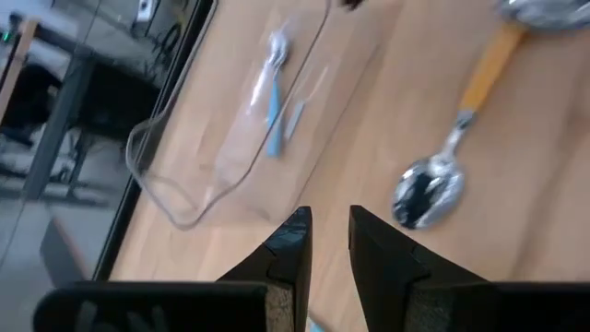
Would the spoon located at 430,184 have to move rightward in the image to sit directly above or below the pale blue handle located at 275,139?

No

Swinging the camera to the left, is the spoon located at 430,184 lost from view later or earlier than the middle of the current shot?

Earlier

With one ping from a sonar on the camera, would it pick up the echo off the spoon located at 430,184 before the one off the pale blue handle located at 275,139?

Yes

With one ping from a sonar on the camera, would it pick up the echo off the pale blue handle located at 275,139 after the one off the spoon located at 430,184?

Yes

